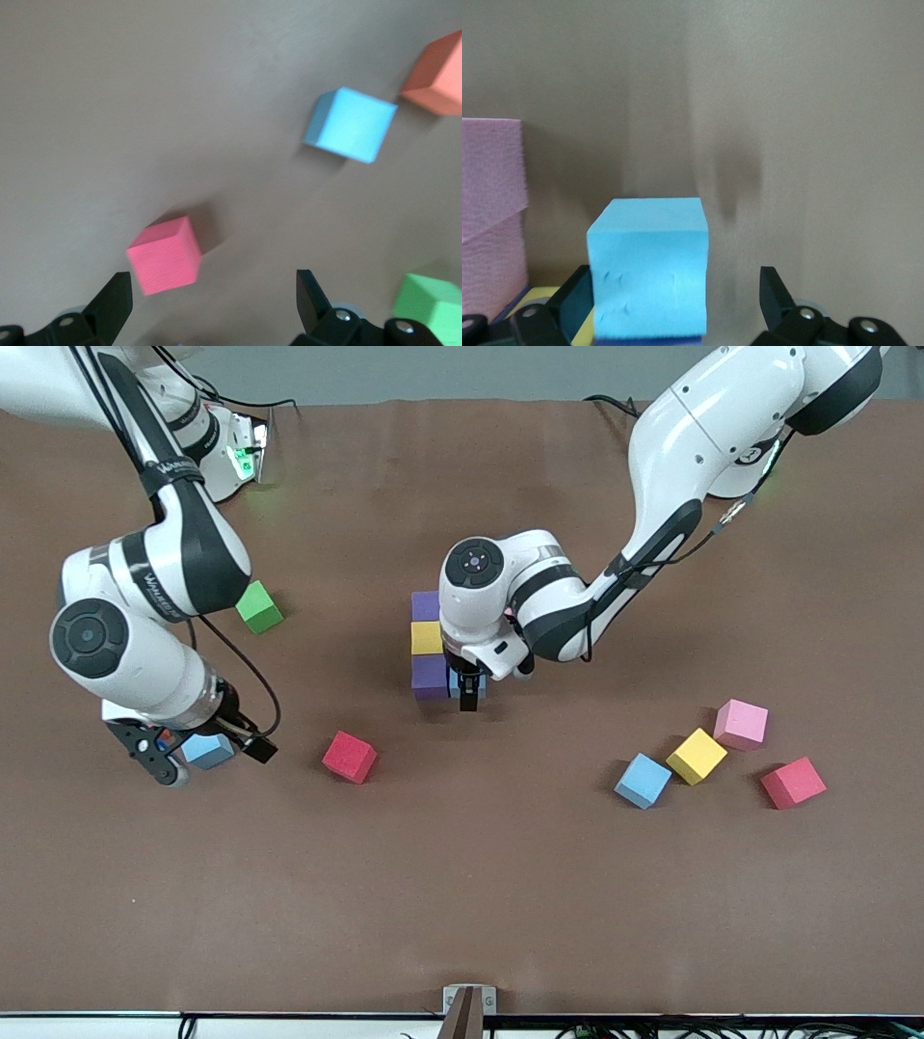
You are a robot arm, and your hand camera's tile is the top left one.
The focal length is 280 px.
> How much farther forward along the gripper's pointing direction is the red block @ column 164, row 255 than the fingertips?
About 136 mm
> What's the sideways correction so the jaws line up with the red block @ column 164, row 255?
Left by 62 mm
